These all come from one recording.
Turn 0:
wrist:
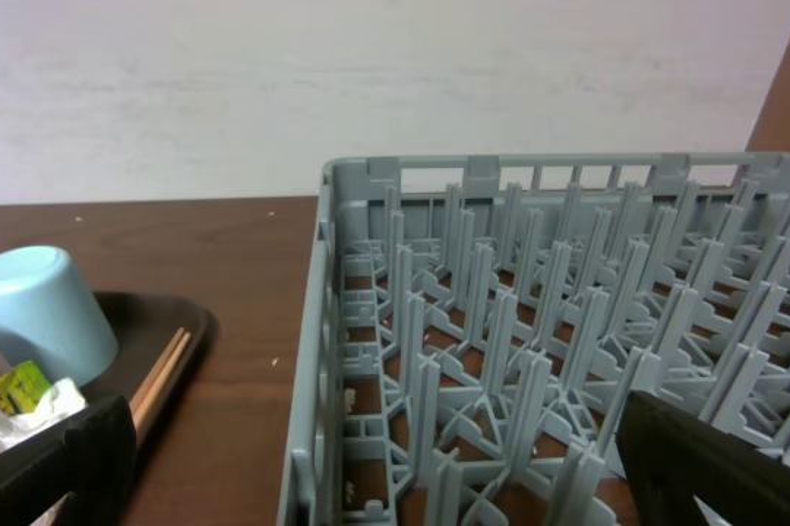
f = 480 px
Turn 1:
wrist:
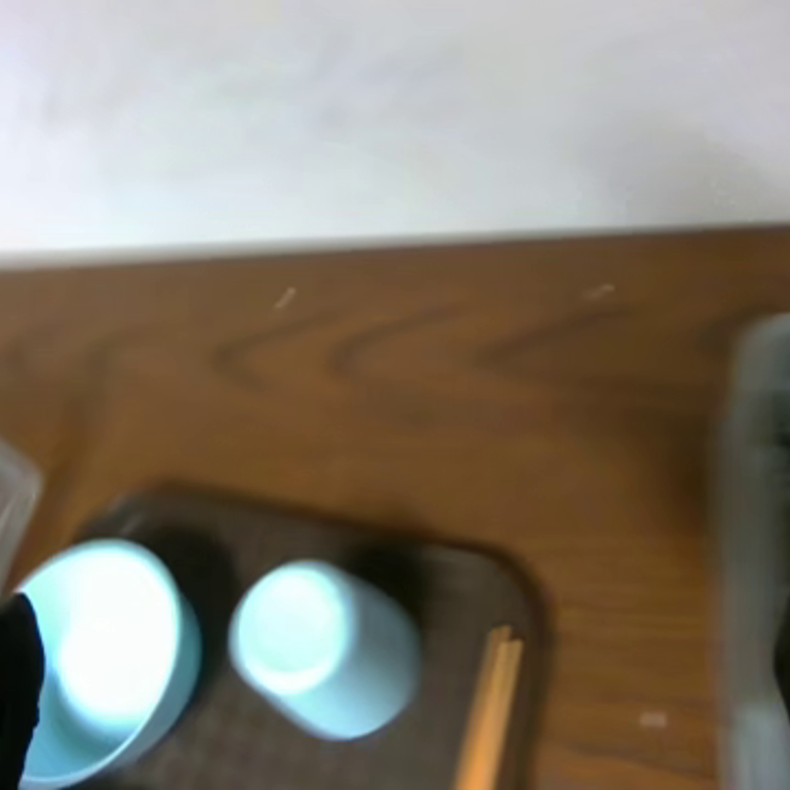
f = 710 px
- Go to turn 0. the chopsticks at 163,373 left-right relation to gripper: left
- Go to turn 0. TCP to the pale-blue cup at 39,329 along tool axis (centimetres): 17.8
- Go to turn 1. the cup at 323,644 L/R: left
